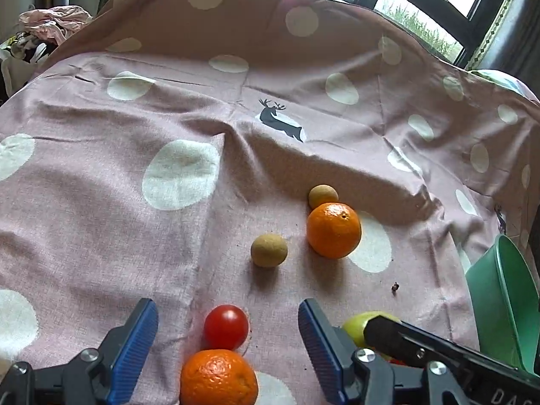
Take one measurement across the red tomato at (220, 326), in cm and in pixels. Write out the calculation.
Actual span ≈ 2.6 cm
Endpoints: (203, 325), (249, 328)
Span in pixels = √((249 − 203)² + (328 − 325)²) = 46 px
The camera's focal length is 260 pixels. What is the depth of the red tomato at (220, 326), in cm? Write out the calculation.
Distance = focal length × actual span / span in pixels = 260 × 2.6 / 46 = 14.7 cm
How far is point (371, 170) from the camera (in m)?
0.248
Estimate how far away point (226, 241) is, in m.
0.196
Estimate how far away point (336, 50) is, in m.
0.372
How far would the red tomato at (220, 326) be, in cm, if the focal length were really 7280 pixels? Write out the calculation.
Distance = focal length × actual span / span in pixels = 7280 × 2.6 / 46 = 411.5 cm
